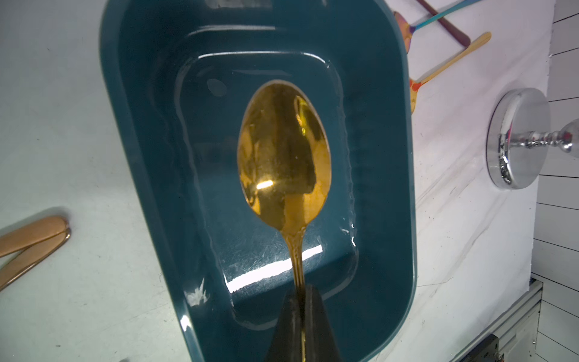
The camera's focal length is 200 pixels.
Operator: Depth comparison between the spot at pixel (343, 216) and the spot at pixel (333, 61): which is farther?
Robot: The spot at pixel (343, 216)
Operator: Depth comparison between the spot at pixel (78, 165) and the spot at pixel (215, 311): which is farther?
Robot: The spot at pixel (215, 311)
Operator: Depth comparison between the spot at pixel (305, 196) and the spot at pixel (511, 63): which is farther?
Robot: The spot at pixel (511, 63)
